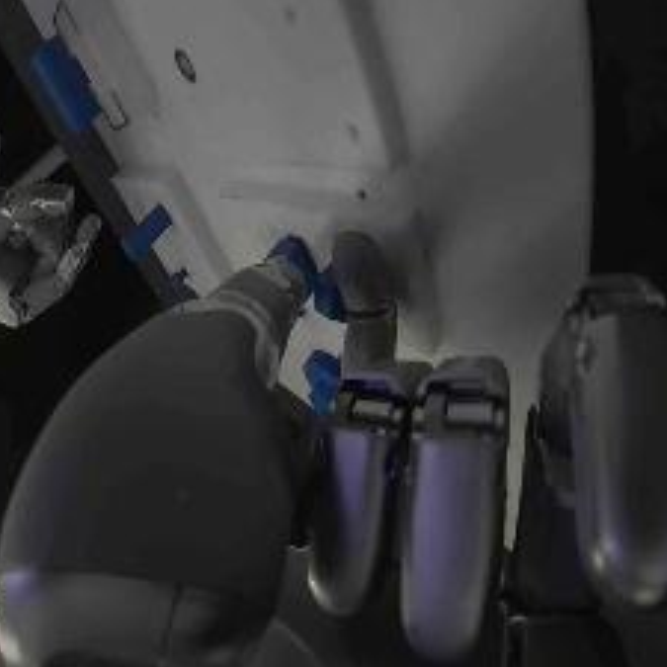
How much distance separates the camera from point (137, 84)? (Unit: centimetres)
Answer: Close to 18.8 centimetres.
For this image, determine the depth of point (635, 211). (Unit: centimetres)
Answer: 8.0 centimetres, roughly.
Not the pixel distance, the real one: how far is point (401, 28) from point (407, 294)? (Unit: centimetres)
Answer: About 7.4 centimetres, straight-line.
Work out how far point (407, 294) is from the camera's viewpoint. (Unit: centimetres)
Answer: Its depth is about 14.4 centimetres.
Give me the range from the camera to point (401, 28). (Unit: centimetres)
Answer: Its depth is about 8.9 centimetres.
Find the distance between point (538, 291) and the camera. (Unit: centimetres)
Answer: That's 11.3 centimetres.
